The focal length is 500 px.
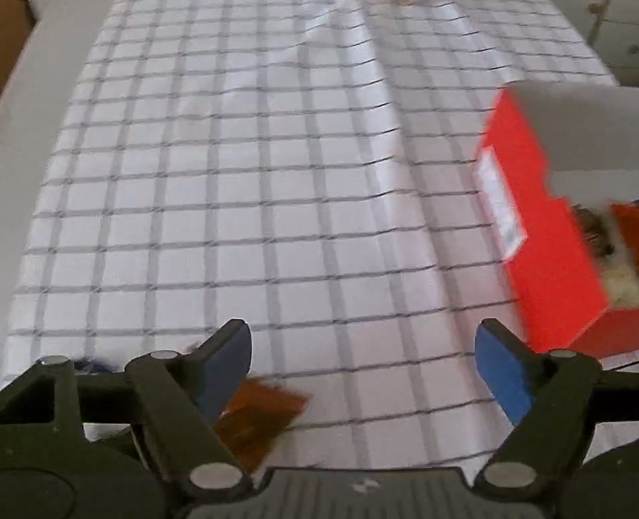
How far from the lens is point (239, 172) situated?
1.429 ft

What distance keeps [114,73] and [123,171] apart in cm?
16.0

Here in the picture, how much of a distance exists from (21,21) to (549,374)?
3.013ft

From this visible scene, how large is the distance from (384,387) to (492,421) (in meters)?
0.081

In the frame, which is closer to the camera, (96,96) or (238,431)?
(238,431)

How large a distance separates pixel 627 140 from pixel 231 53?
44.3 centimetres

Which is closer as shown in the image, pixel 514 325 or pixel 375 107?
pixel 514 325

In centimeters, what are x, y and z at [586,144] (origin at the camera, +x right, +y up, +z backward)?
(25.7, 10.7, -42.5)

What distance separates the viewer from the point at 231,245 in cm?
39.5

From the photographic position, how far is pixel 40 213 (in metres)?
0.400

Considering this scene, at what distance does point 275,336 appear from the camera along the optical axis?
0.355 meters

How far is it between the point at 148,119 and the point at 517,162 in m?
0.349

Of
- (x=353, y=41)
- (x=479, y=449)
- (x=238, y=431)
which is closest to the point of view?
(x=238, y=431)

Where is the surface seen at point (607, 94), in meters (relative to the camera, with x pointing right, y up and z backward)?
(0.255, 0.143, -0.375)

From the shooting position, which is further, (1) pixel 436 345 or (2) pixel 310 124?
(2) pixel 310 124

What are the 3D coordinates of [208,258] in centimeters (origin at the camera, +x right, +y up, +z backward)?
(-8.7, 0.0, -38.8)

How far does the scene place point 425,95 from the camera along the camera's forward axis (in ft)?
1.665

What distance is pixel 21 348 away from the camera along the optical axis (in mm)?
333

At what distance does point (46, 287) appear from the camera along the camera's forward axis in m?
0.363

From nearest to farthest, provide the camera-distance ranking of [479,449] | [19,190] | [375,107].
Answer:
[479,449] → [19,190] → [375,107]

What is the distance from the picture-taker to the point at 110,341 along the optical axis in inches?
13.57

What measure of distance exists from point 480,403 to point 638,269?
8.17 inches

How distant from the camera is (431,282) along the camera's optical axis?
38.2 cm
